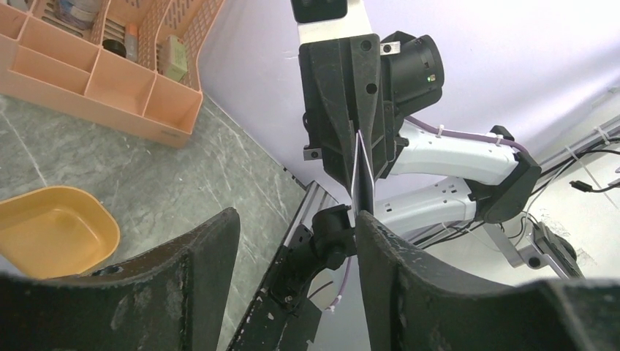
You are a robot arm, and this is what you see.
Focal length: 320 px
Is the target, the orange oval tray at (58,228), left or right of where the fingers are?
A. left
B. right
A
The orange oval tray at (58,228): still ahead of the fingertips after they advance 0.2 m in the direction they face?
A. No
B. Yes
A
